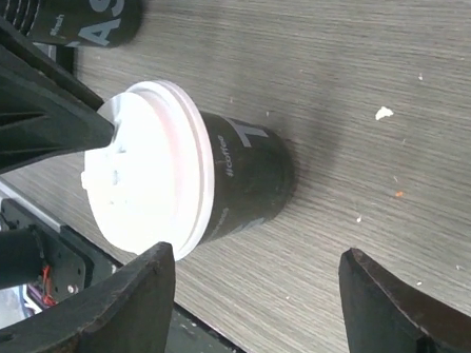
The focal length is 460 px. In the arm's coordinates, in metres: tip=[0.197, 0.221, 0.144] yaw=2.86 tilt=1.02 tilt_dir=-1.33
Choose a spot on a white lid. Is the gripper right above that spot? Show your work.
White lid: at (148, 175)
Spot straight below the gripper: (410, 225)
Gap right in the image ≈ -0.079 m
Gap up in the image ≈ 0.027 m
Image right, in the arm's axes = (cos(yaw), sin(yaw)) = (cos(2.86), sin(2.86)) = (-0.961, 0.278)
Image up, in the arm's axes = (-sin(yaw), cos(yaw)) = (-0.278, -0.961)
Move = gap right * image right + gap up * image up = -0.079 * (-0.961, 0.278) + 0.027 * (-0.278, -0.961) = (0.068, -0.048) m
Target = tip + move = (0.197, 0.221) + (0.068, -0.048) = (0.265, 0.173) m
Length of the move = sqrt(0.068^2 + (-0.048)^2) = 0.083 m
Lined up (within 0.02 m)? 0.083 >= 0.02, so no
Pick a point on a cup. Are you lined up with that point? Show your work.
Cup: at (188, 180)
Spot straight below the gripper: (410, 225)
Gap right in the image ≈ -0.058 m
Gap up in the image ≈ 0.025 m
Image right, in the arm's axes = (cos(yaw), sin(yaw)) = (cos(2.86), sin(2.86)) = (-0.961, 0.278)
Image up, in the arm's axes = (-sin(yaw), cos(yaw)) = (-0.278, -0.961)
Move = gap right * image right + gap up * image up = -0.058 * (-0.961, 0.278) + 0.025 * (-0.278, -0.961) = (0.049, -0.040) m
Target = tip + move = (0.197, 0.221) + (0.049, -0.040) = (0.246, 0.181) m
Length of the move = sqrt(0.049^2 + (-0.040)^2) = 0.063 m
Lined up (within 0.02 m)? 0.063 >= 0.02, so no
